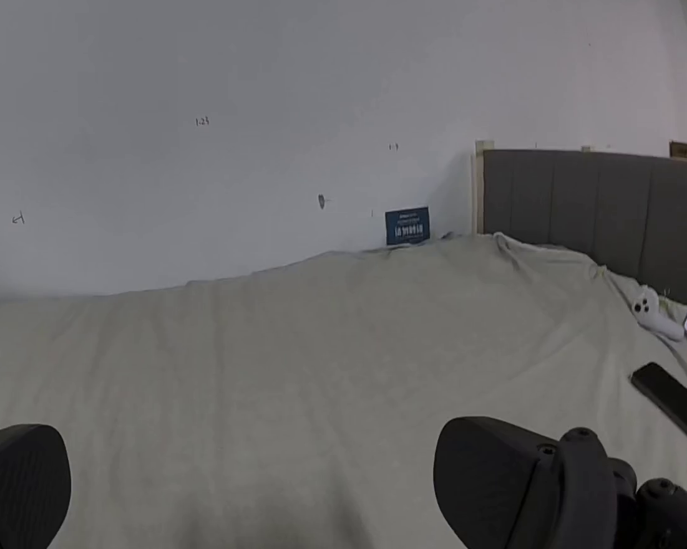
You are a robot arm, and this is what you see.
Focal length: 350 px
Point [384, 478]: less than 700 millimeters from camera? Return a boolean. True
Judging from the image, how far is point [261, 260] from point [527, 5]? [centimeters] Just about 163.5 centimeters.
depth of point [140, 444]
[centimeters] About 34.8 centimeters.
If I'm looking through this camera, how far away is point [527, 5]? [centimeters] It's about 119.8 centimeters away.
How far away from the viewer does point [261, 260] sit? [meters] Roughly 1.080 meters.
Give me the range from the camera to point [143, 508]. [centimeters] It's about 26.5 centimeters away.
